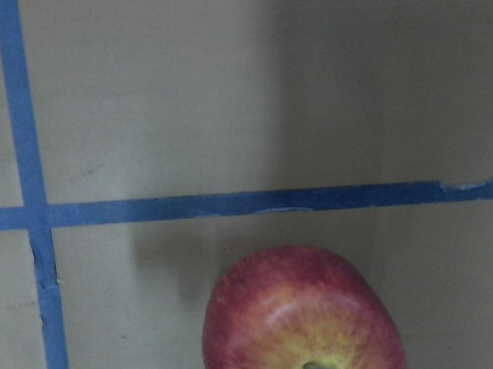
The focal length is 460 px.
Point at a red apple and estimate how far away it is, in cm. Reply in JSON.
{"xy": [302, 352], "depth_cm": 15.0}
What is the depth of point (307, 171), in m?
0.20
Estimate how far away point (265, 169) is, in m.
0.19
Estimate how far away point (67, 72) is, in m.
0.18
